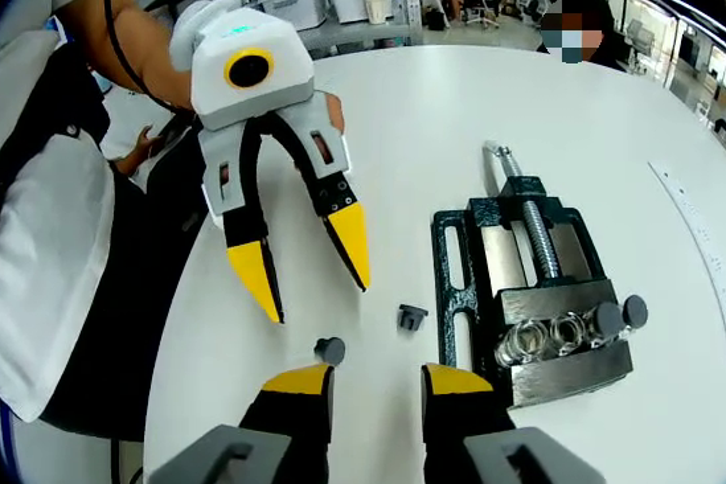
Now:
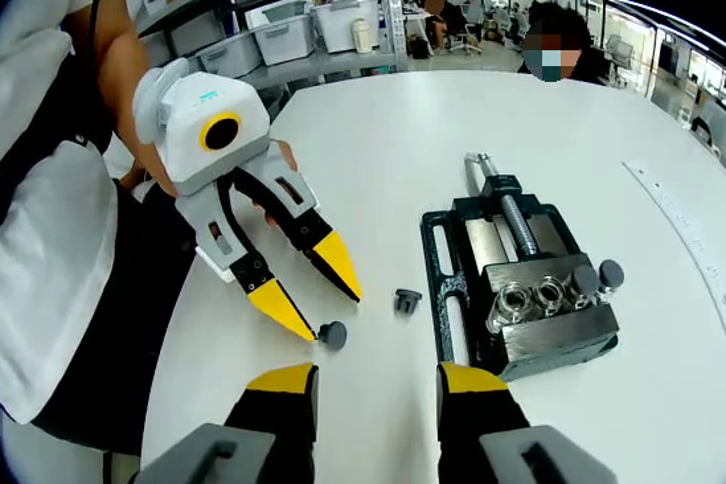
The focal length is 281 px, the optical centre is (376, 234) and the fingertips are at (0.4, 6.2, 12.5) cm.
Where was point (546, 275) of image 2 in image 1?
[567, 309]
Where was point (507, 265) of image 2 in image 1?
[524, 290]
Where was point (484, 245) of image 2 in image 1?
[500, 259]
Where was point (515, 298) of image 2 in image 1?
[529, 334]
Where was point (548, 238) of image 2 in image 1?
[570, 253]
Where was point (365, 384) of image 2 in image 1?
[362, 403]
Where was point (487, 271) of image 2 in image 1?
[501, 297]
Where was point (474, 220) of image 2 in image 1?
[490, 227]
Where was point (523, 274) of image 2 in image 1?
[540, 304]
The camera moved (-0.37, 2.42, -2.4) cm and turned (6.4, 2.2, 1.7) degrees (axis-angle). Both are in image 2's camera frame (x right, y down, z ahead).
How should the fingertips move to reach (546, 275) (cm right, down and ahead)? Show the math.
Match in image 1: (567, 309)
Lens distortion: too large to triangulate
Estimated depth ≈ 14.4 cm
Right of the camera ≈ 10.2 cm
Down from the camera ≈ 2.5 cm
Offset = (right, down, depth) − fingertips = (10.2, 2.5, 14.4) − (0.4, 6.2, 12.5) = (9.8, -3.7, 1.9) cm
Would closing now pinch that exact spot? no
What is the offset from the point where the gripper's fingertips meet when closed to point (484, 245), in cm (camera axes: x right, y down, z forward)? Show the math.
Match in image 1: (500, 259)
Lens distortion: small
Without the rotation = (500, 259) rotated by (-6.4, -2.2, -1.7) degrees = (490, 287)
Disparity in y = 287 − 245 = 42 px
Pixels from centre = 287 − 234 = 53 px
Depth = (focal length × move down − pixels from centre × move ahead) ÷ disparity = (281 × 2.42 − 53 × (-2.4)) ÷ 42 = (680.02 − (-127.2)) ÷ 42 = 807.22 ÷ 42 = 19.2 cm
Right of the camera ≈ 7.8 cm
Down from the camera ≈ 0.8 cm
Offset = (right, down, depth) − fingertips = (7.8, 0.8, 19.2) − (0.4, 6.2, 12.5) = (7.4, -5.4, 6.7) cm
Would closing now pinch that exact spot? no
